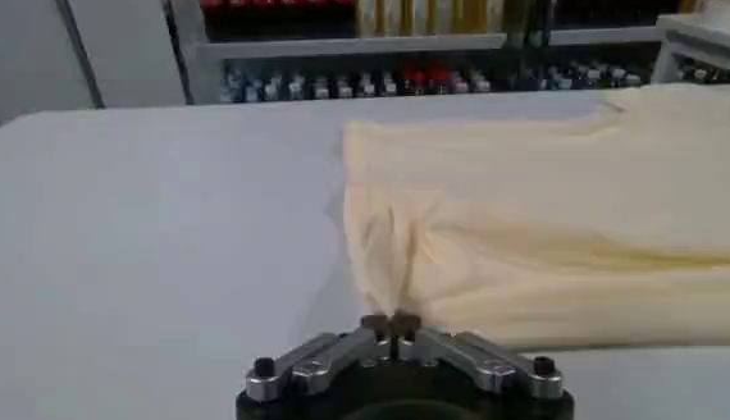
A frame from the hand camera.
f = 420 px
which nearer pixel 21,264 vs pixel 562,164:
Pixel 21,264.
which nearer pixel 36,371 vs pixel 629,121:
Pixel 36,371.
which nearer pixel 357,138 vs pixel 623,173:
Pixel 623,173.
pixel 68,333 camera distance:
22 cm.
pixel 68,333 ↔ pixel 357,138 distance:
29 cm.
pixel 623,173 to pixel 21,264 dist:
46 cm.
